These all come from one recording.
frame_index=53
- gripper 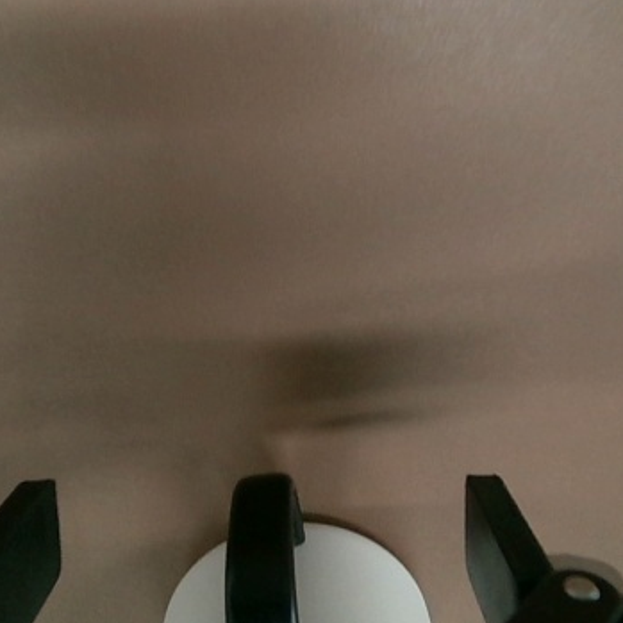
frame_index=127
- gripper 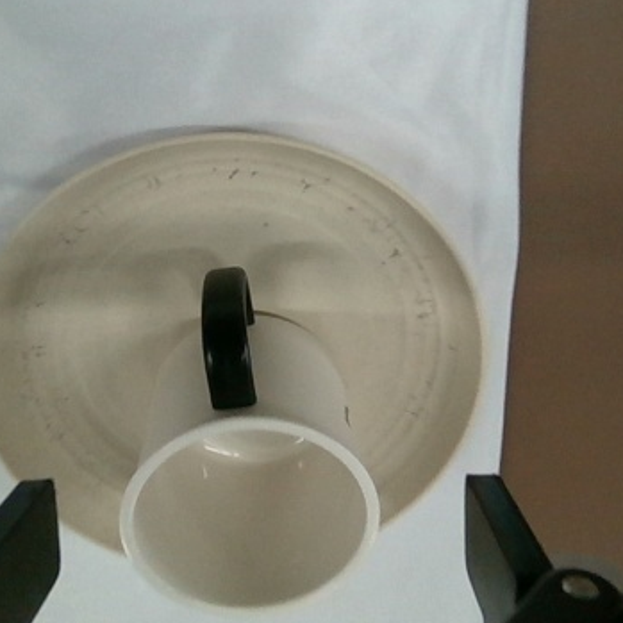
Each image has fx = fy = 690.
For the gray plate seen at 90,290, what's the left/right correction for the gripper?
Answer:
Left by 8.5 cm.
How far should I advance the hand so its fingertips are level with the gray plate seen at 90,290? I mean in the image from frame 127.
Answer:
15.0 cm.
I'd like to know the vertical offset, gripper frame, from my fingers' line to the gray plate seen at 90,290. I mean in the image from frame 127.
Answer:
Up by 1.9 cm.
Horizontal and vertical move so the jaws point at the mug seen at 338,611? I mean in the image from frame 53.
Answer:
Right by 1.9 cm and down by 4.6 cm.
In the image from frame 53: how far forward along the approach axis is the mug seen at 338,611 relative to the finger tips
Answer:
2.0 cm.
